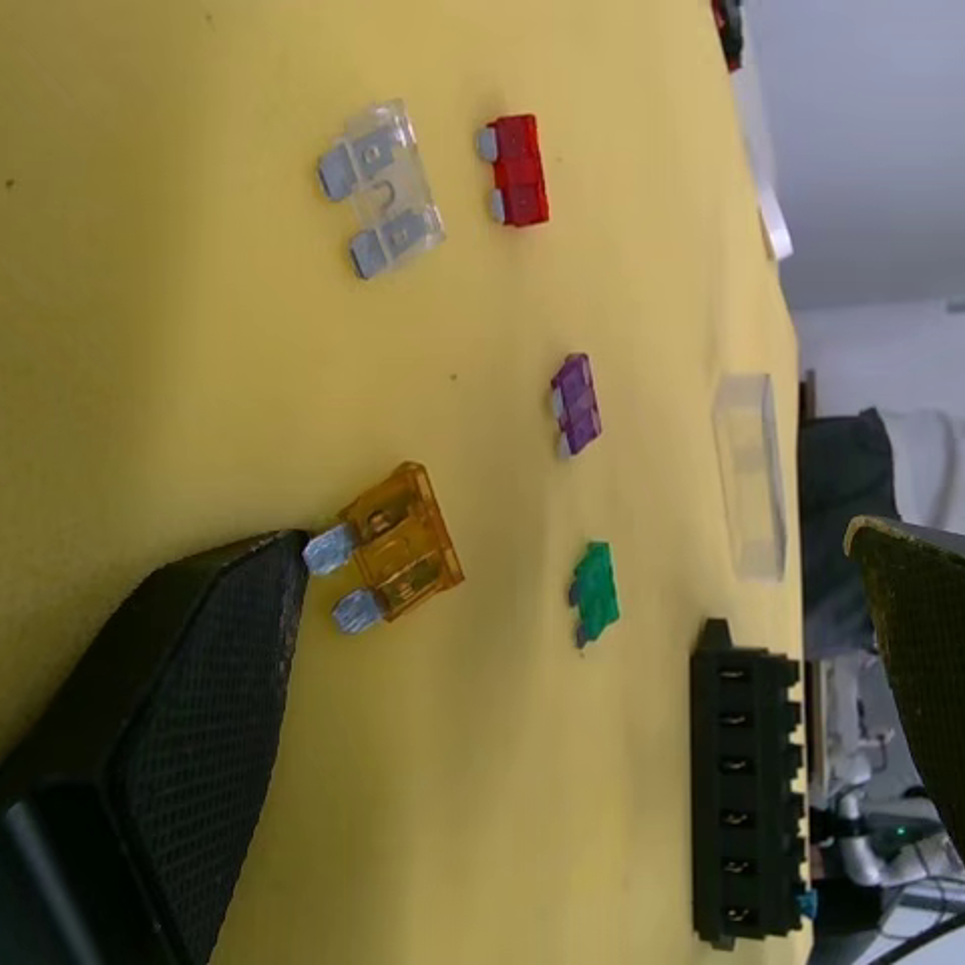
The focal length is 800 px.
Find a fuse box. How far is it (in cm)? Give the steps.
Pixel: (748, 803)
Endpoints: (692, 784), (795, 783)
Span in the image = sqrt((795 - 692)^2 + (784 - 783)^2) = 103 px
Actual span: about 3.7 cm
Distance from the camera = focal length * actual span / span in the image = 800 * 3.7 / 103 = 28.7 cm
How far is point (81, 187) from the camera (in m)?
0.072
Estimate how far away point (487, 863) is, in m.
0.130
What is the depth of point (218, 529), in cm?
8.4
